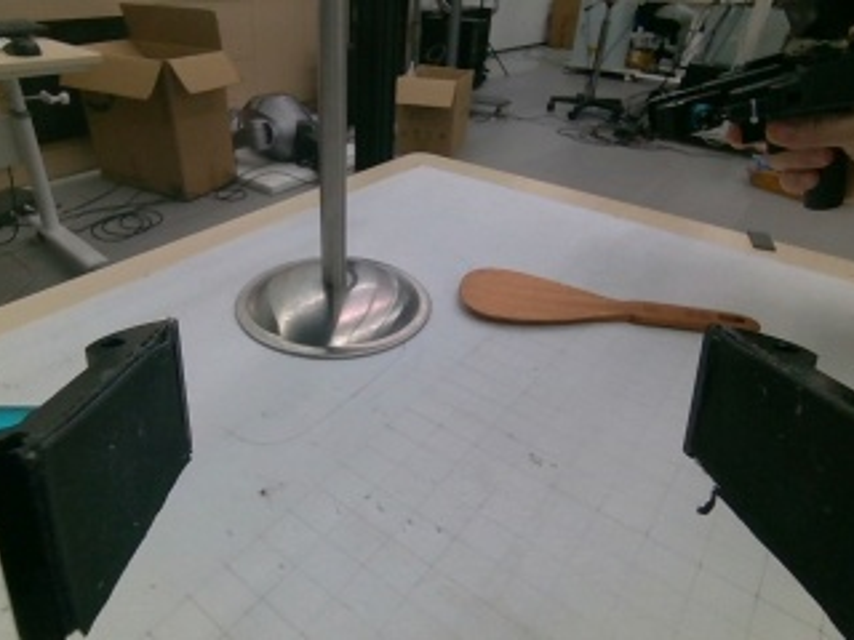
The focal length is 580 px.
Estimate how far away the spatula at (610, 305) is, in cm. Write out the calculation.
Actual span ≈ 22.7 cm
Endpoints: (460, 292), (752, 318)
Span in the image = √((752 - 460)² + (318 - 292)²) = 293 px
Depth = focal length · actual span / span in the image = 580 · 22.7 / 293 = 44.9 cm
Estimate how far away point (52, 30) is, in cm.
216.3
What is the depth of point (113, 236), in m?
1.96
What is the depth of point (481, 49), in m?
3.69
